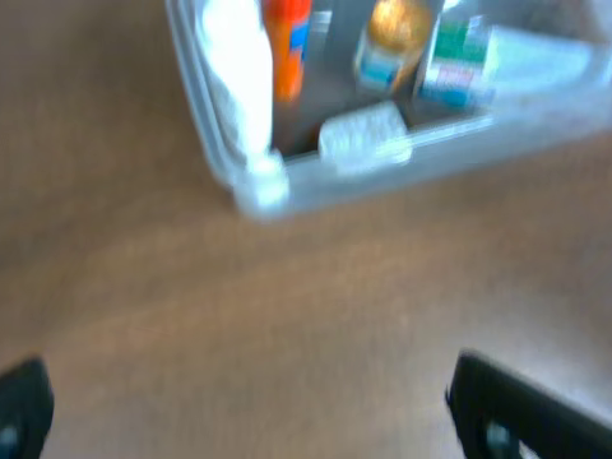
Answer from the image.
Compared with the jaws, the container near <462, 139> is off to the right.
For the jaws to point directly at the orange-capped bottle, the camera frame direction is up.
From the hand's current position, the orange-capped bottle is to the right.
Aligning the fingers with the container near <462, 139>, as seen in the wrist camera, takes a vertical move of 0.1 cm up.
